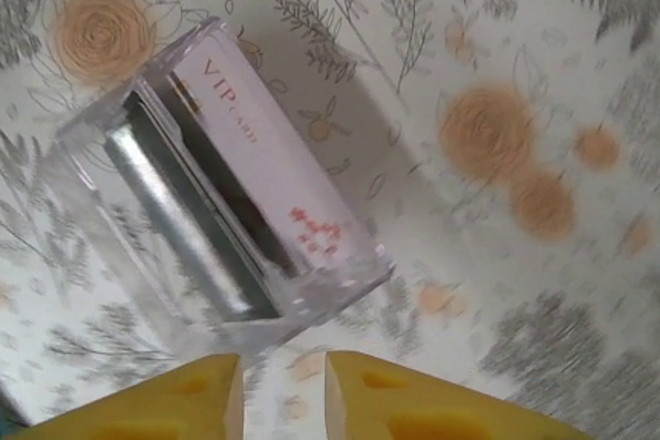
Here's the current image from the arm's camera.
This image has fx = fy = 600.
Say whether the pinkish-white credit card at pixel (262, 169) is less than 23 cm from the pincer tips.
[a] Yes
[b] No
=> a
